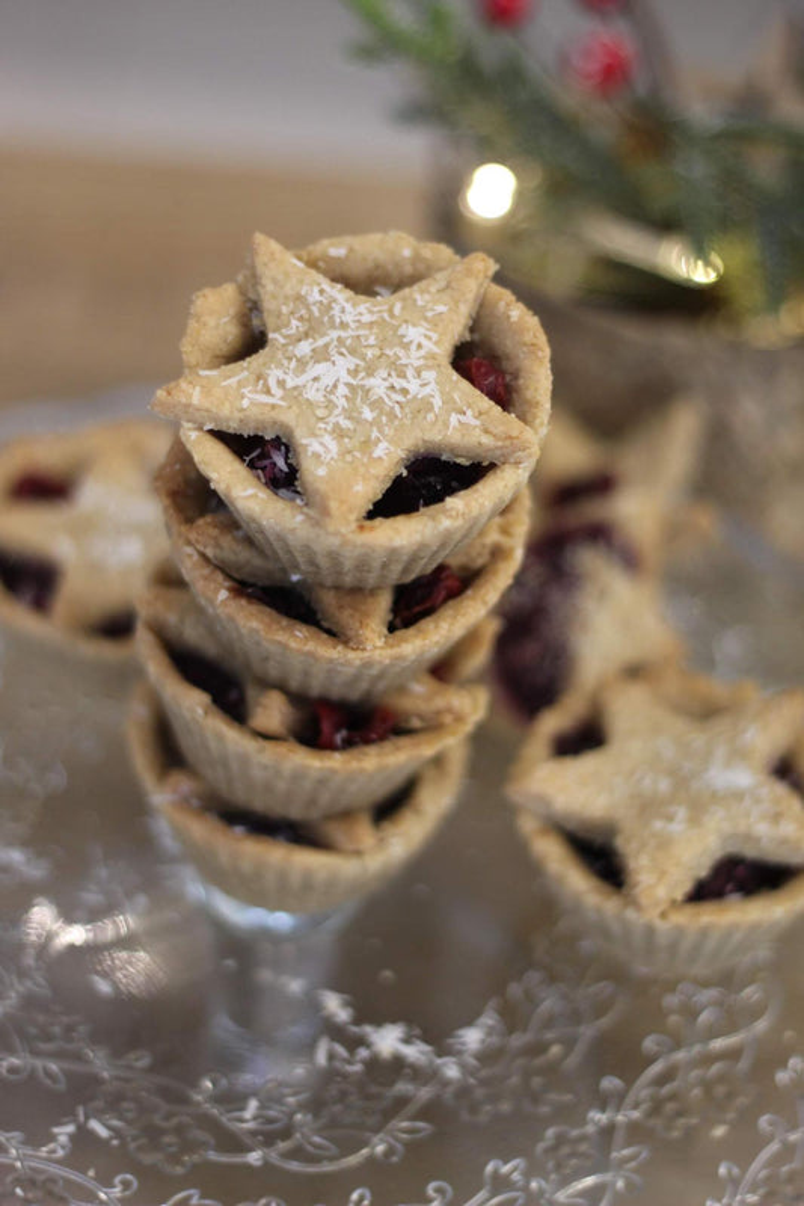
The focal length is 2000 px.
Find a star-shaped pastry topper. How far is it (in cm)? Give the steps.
Pixel: (355, 384)
Edges: (165, 387), (533, 435)
Apparent span = √((533 − 165)² + (435 − 387)²) = 371 px
Actual span ≈ 6.5 cm
Distance from the camera = focal length × actual span ÷ apparent span = 2000 × 6.5 ÷ 371 = 35.0 cm
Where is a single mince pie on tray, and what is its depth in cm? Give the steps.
Pixel: (362, 403)
Edges: (154, 406), (546, 403)
Apparent span = √((546 − 154)² + (406 − 403)²) = 392 px
Actual span ≈ 7.0 cm
Distance from the camera = focal length × actual span ÷ apparent span = 2000 × 7.0 ÷ 392 = 35.7 cm
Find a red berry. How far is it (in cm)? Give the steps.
Pixel: (349, 725)
Edges: (317, 725), (392, 726)
Apparent span = √((392 − 317)² + (726 − 725)²) = 75 px
Actual span ≈ 1.5 cm
Distance from the camera = focal length × actual span ÷ apparent span = 2000 × 1.5 ÷ 75 = 40.0 cm
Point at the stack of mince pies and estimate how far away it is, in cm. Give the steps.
Pixel: (331, 560)
Edges: (264, 904), (397, 234)
Apparent span = √((397 − 264)² + (904 − 234)²) = 683 px
Actual span ≈ 12.6 cm
Distance from the camera = focal length × actual span ÷ apparent span = 2000 × 12.6 ÷ 683 = 36.9 cm
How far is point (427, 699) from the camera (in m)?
0.394
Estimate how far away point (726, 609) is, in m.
0.564
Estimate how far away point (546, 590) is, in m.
0.508
